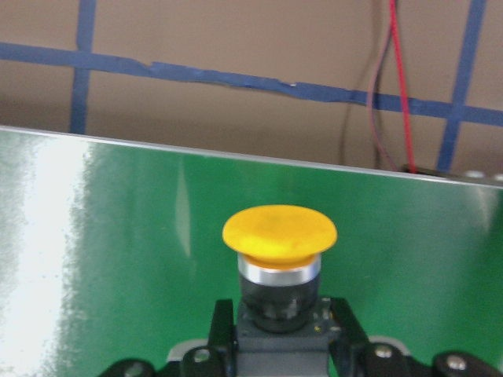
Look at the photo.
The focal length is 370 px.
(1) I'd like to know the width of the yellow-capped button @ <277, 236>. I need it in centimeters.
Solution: 4.3 cm
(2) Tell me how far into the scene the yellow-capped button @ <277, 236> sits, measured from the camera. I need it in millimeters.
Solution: Roughly 135 mm from the viewpoint.
